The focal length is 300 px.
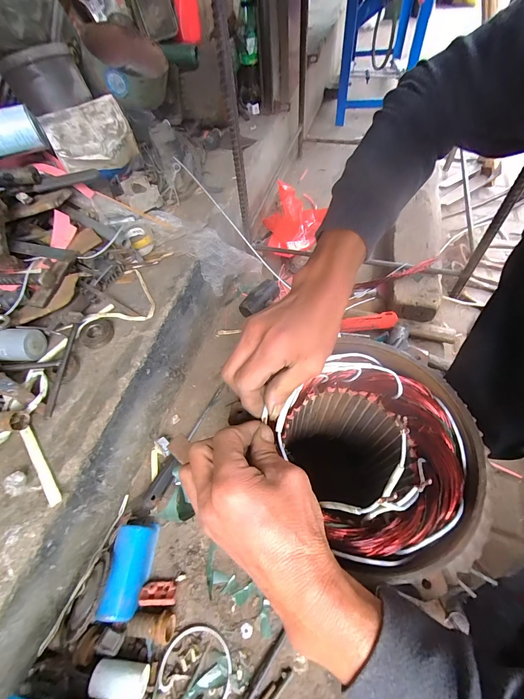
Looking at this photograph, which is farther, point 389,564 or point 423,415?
point 423,415

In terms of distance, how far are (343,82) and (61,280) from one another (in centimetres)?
134.9

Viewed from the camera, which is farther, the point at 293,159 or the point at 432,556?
the point at 293,159

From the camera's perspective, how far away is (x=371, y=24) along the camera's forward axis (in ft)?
6.12

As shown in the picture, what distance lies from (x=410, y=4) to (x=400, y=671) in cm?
221.8

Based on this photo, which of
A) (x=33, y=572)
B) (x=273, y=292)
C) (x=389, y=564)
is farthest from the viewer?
(x=273, y=292)

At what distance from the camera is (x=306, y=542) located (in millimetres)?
198

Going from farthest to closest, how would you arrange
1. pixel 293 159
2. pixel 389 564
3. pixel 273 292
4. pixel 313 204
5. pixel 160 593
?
1. pixel 293 159
2. pixel 313 204
3. pixel 273 292
4. pixel 160 593
5. pixel 389 564

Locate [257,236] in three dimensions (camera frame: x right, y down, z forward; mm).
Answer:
(-15, -345, 921)

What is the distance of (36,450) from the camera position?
0.41m

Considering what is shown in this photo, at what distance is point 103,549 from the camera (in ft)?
1.52

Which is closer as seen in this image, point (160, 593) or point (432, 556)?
point (432, 556)

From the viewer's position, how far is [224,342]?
0.73 metres

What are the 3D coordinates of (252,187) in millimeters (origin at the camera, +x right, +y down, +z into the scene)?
(-28, -473, 882)

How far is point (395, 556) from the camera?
24.6 cm

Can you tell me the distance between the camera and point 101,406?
44.0 centimetres

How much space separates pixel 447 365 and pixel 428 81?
1.645 feet

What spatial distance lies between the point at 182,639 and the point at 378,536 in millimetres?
373

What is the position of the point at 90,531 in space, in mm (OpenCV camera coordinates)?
(-259, 274, 454)

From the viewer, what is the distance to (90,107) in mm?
615

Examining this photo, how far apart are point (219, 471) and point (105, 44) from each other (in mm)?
1049

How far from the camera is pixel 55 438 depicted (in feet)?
1.38

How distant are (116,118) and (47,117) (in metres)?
0.13
